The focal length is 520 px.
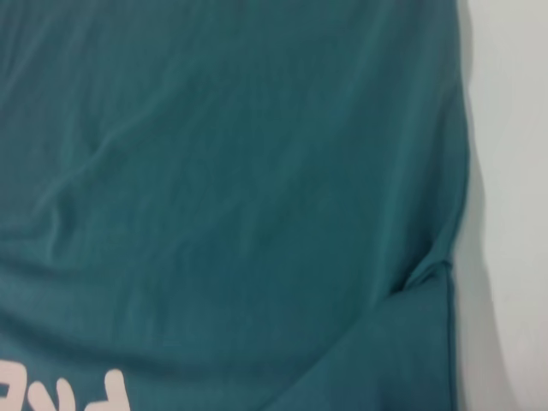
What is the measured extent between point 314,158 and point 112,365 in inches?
5.92

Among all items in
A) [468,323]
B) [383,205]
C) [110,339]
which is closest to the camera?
[468,323]

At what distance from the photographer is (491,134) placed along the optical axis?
0.792 feet

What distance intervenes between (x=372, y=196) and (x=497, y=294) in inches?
2.75

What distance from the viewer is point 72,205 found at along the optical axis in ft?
1.08

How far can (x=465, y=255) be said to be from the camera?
0.22m

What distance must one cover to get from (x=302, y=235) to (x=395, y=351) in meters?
0.07

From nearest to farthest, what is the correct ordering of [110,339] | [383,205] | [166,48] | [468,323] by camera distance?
1. [468,323]
2. [383,205]
3. [110,339]
4. [166,48]

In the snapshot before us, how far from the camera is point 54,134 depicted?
14.28 inches

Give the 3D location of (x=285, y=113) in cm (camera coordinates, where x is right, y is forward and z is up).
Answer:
(0.4, 29.2, 5.3)

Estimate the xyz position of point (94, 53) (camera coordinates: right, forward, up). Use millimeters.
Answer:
(-134, 381, 113)

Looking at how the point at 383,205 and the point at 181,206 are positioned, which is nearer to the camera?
the point at 383,205

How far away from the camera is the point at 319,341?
0.766 feet

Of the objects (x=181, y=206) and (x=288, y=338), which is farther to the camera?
(x=181, y=206)

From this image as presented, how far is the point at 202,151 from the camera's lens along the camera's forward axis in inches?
12.01

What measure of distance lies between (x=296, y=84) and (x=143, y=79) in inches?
4.54

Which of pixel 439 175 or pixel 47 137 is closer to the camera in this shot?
pixel 439 175

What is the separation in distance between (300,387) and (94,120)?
229mm

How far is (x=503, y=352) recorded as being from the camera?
8.05 inches

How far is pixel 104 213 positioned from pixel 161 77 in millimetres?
98

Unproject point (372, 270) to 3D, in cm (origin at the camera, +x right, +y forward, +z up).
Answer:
(4.2, 23.2, -2.8)

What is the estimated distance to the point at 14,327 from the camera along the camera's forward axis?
30.9 centimetres

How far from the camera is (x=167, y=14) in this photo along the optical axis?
0.37 meters
